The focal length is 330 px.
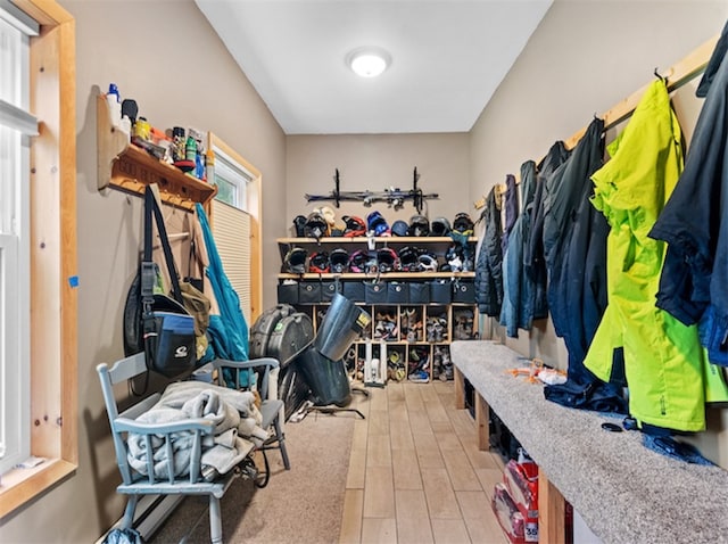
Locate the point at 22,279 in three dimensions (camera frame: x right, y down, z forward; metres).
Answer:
(-1.24, 0.03, 1.20)

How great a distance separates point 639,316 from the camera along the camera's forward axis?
1.12 meters

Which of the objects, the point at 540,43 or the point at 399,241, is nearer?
the point at 540,43

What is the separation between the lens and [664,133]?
45.7 inches

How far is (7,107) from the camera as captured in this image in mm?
1095

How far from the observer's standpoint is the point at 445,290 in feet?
12.0

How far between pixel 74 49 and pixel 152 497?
197 centimetres

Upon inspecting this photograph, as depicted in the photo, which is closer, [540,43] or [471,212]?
[540,43]

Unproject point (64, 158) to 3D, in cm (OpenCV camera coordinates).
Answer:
(-112, -42, 123)

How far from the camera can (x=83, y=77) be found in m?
1.33

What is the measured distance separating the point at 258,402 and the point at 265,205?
82.7 inches

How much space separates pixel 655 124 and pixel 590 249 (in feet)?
1.61

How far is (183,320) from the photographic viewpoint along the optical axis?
4.93 feet

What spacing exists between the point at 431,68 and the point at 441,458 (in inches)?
121

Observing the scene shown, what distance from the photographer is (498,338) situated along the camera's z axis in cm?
324

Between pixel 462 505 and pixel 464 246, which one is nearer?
pixel 462 505

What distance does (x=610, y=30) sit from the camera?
5.28ft

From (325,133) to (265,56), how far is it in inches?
61.9

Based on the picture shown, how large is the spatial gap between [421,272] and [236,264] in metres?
1.98

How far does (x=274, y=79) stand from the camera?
117 inches

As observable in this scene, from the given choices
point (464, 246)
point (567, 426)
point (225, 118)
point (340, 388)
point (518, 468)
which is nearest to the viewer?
point (567, 426)

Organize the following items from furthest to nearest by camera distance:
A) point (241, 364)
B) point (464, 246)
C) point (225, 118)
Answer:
point (464, 246) → point (225, 118) → point (241, 364)

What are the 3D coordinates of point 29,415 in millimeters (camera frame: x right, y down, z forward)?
(-1233, 530, 1210)
